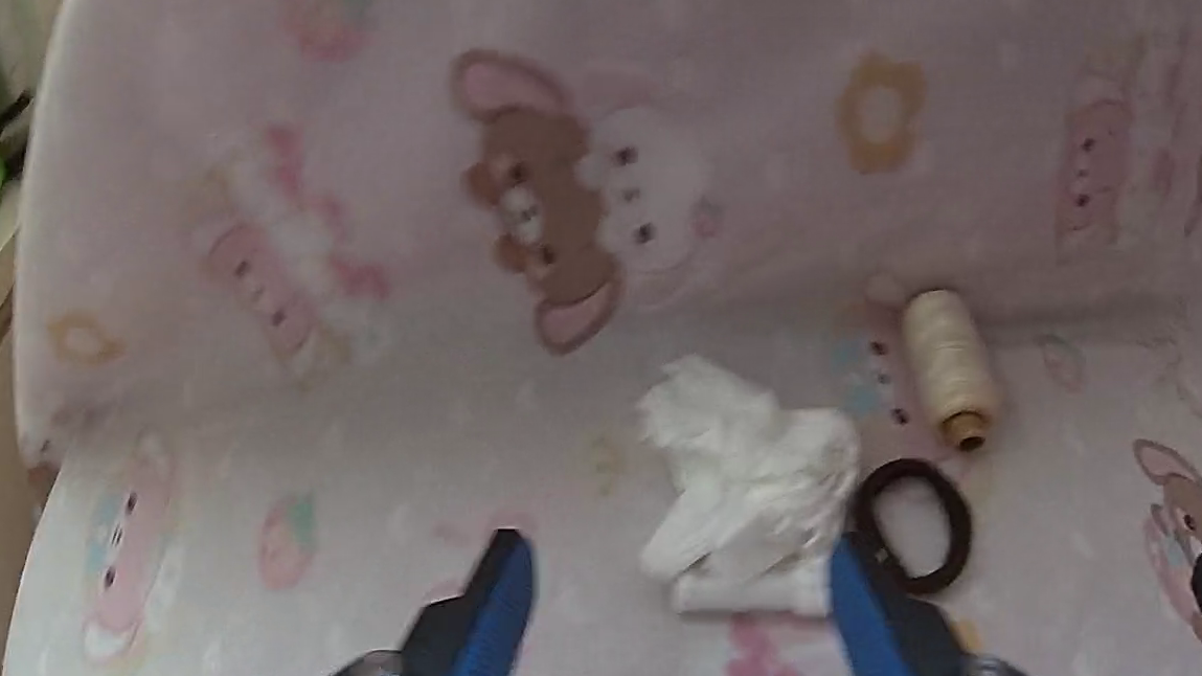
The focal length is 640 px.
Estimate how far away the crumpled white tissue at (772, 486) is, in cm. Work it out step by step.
True size ~ 4.7 cm
Endpoints: (672, 484), (852, 489)
Size in pixels = sqrt((852 - 672)**2 + (489 - 484)**2) = 180 px
Distance = focal length * true size / size in pixels = 640 * 4.7 / 180 = 16.7 cm
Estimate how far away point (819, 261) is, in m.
0.19
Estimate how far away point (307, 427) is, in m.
0.18
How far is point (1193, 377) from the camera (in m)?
0.21
